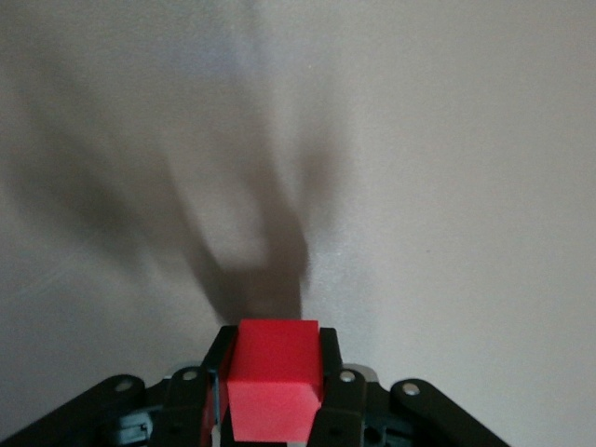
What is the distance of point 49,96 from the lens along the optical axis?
0.13 metres

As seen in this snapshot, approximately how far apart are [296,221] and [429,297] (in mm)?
87

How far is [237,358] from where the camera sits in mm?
137

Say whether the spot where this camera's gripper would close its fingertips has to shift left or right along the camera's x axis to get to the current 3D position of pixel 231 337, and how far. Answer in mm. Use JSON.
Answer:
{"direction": "left", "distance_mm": 19}

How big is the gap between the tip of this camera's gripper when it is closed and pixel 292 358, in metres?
0.03

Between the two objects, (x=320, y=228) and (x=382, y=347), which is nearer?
(x=320, y=228)

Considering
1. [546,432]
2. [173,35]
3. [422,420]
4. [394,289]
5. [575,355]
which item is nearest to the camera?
[422,420]

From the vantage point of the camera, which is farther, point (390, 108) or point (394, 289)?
point (394, 289)

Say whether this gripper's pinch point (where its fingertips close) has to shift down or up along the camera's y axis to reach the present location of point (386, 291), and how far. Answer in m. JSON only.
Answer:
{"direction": "up", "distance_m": 0.029}

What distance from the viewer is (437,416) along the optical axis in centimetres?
9.7

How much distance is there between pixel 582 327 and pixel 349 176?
18.3cm

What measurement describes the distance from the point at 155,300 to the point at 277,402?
3.08 inches

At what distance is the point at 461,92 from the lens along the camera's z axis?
0.15m

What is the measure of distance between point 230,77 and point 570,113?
14.6 cm

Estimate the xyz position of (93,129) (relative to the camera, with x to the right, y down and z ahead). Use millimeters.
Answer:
(-79, -37, 136)

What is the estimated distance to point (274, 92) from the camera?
139 millimetres

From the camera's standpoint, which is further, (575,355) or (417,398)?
(575,355)

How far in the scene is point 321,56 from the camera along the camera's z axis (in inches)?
5.32

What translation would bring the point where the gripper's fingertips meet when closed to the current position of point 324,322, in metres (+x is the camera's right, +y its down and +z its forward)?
(0.023, -0.012, 0.027)

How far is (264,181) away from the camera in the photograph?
0.15 meters

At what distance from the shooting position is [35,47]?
12.3 cm

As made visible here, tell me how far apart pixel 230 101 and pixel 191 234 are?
60mm

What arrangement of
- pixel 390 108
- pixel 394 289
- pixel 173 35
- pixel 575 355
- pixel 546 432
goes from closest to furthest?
pixel 173 35 < pixel 390 108 < pixel 394 289 < pixel 575 355 < pixel 546 432

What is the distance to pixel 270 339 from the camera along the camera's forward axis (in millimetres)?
146

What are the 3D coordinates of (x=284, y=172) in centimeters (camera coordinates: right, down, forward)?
(-0.7, -2.3, 15.4)

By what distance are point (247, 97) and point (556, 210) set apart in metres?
0.16

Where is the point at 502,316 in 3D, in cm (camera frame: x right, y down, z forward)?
(11.7, 5.1, 20.7)
